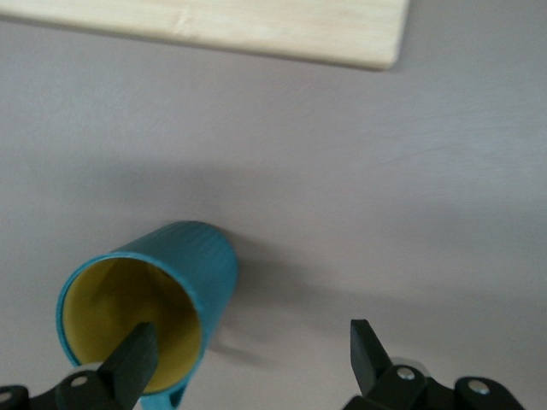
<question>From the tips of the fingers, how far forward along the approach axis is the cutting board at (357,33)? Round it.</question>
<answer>7cm.</answer>
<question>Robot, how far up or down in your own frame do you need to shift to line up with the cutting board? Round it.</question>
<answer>Up by 16cm.</answer>
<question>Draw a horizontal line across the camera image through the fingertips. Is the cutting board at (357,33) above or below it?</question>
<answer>Above.</answer>
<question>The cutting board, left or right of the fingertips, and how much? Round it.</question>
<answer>Right by 6cm.</answer>
